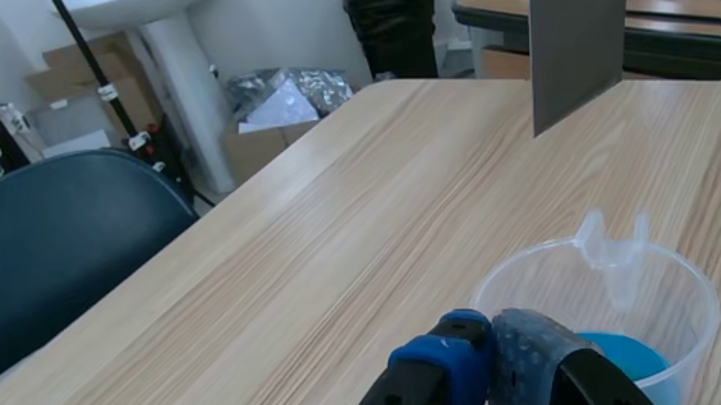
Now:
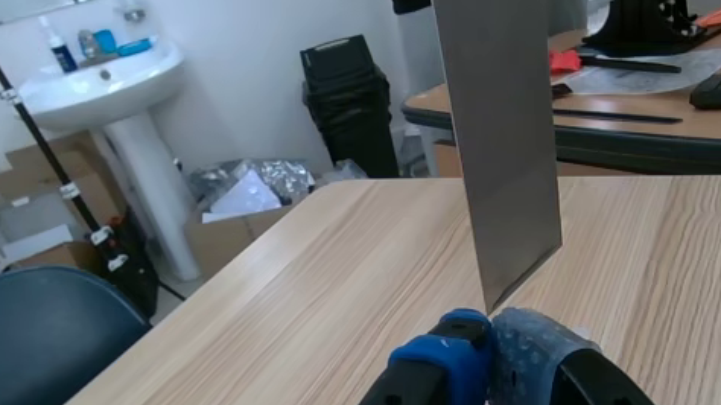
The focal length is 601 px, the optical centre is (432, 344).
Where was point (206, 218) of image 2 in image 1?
[242, 129]
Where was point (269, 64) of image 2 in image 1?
out of view
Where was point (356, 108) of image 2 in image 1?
[399, 17]
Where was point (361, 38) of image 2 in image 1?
out of view
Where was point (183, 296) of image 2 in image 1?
[214, 204]
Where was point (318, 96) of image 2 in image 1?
[359, 2]
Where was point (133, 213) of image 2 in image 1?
[168, 122]
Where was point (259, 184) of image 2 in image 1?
[296, 95]
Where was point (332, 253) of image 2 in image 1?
[379, 151]
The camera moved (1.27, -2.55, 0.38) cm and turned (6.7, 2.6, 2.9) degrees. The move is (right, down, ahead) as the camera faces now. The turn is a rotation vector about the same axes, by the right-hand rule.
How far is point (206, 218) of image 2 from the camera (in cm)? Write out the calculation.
In image 1: (242, 129)
Lens distortion: small
Corrected for the turn = (242, 129) rotated by (-6.7, -2.6, -2.9) degrees = (210, 213)
Shift in y = 213 − 218 = -5 px, too small to triangulate
Estimated depth ≈ 214.0 cm
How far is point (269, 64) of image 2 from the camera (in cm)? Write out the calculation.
In image 1: out of view, so can't triangulate
Estimated depth ≈ 227.0 cm
